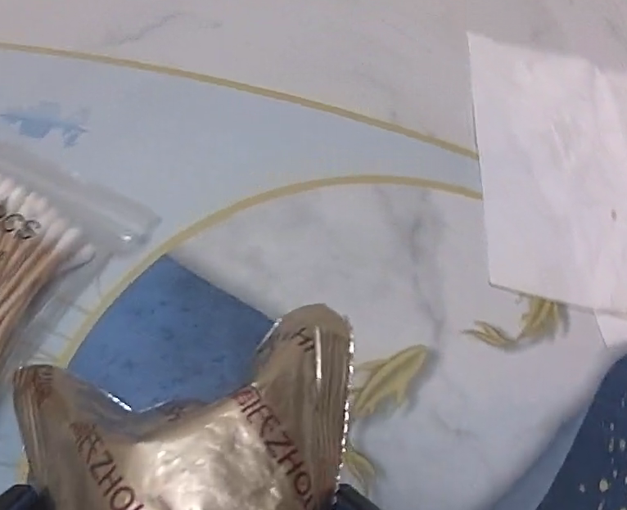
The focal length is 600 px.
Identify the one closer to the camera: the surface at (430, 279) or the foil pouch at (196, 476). The foil pouch at (196, 476) is nearer.
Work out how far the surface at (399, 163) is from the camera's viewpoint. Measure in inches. Roughly 9.0 inches from the viewpoint.
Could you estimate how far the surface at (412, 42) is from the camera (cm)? I'd say 27.1 centimeters.
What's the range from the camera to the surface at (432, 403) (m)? It's about 0.181 meters away.
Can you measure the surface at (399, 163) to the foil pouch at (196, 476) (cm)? approx 15.2 centimeters
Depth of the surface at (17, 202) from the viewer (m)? Estimated at 0.170 meters.
